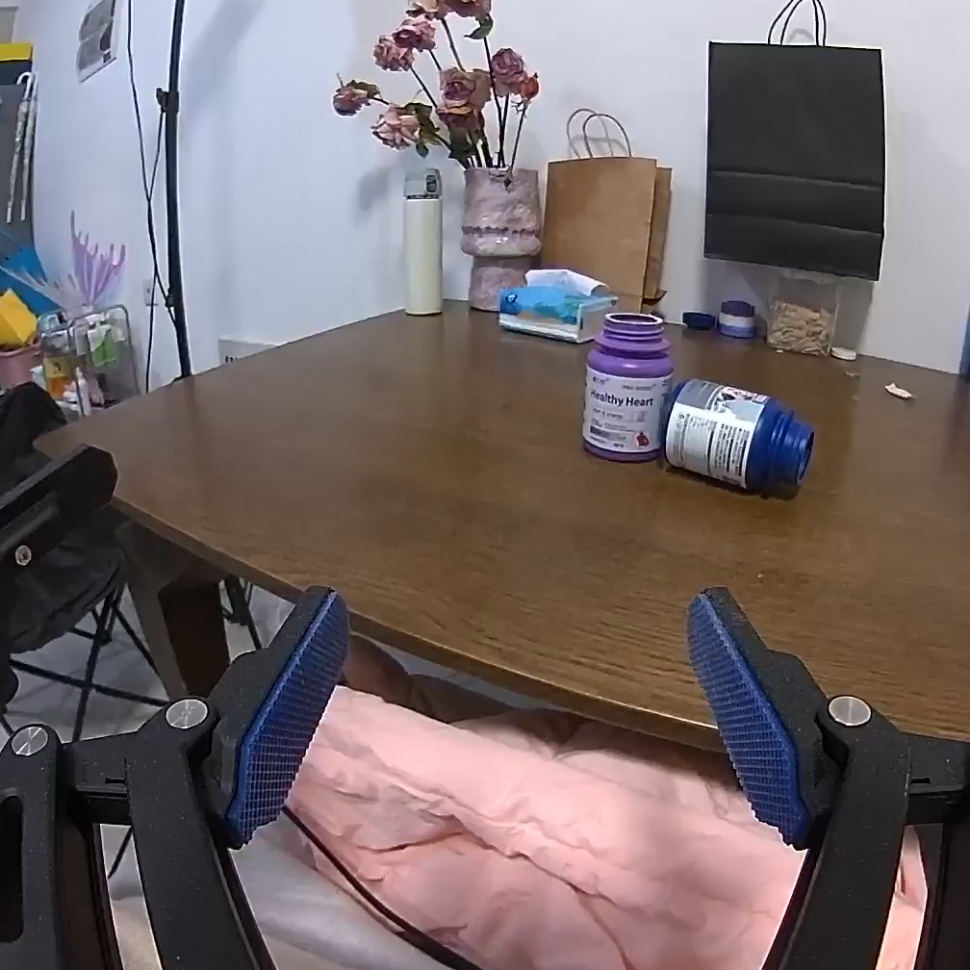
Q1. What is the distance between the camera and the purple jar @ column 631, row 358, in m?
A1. 0.401 m.

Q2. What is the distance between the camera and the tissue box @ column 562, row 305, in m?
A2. 0.759 m.

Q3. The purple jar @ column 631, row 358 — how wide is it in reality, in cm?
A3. 5.7 cm.

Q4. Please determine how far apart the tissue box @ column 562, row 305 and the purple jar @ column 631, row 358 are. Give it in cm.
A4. 37.6 cm.

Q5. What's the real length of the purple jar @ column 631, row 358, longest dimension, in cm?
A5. 10.4 cm.

